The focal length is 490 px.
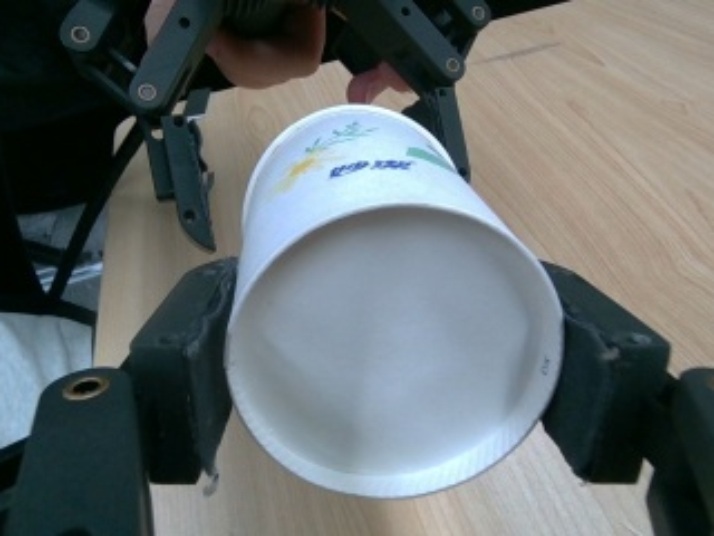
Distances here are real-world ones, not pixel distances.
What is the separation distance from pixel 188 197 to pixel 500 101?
304 millimetres

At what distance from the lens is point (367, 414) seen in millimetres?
81

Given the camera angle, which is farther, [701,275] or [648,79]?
[648,79]

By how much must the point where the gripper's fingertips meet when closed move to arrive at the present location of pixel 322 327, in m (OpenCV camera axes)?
(-0.009, 0.003, -0.037)

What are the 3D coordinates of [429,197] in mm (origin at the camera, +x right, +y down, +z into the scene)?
(10, -10, 70)

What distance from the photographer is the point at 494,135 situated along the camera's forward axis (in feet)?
1.14

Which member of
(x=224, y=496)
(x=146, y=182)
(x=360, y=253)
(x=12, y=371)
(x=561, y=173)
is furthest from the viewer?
(x=146, y=182)

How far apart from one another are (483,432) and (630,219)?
0.799 feet

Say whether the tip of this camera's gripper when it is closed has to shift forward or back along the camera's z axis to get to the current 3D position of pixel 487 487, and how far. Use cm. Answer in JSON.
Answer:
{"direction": "forward", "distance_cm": 7.9}

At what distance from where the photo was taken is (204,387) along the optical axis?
2.86 inches

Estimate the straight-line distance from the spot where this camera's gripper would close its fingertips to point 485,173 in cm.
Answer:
23.3

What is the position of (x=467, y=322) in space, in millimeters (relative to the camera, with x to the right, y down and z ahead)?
(17, 9, 78)

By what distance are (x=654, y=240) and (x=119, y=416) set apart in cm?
28.4

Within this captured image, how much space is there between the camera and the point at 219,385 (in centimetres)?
7.9

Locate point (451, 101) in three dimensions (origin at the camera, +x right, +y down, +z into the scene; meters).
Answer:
(0.032, -0.057, 0.167)

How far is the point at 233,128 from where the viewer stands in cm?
39.3

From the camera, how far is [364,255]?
0.07 m

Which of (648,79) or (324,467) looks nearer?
(324,467)

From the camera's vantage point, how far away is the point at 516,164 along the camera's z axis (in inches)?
12.75

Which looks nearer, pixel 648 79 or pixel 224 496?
pixel 224 496

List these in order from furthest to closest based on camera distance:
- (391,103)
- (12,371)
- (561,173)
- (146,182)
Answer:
(391,103) → (146,182) → (561,173) → (12,371)

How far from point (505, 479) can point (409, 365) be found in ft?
0.46

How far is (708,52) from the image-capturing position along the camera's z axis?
0.39 m

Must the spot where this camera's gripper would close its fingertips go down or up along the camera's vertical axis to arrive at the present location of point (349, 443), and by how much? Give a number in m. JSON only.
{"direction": "down", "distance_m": 0.023}

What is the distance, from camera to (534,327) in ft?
0.26

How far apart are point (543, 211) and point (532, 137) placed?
76 mm

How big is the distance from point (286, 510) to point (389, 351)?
145 millimetres
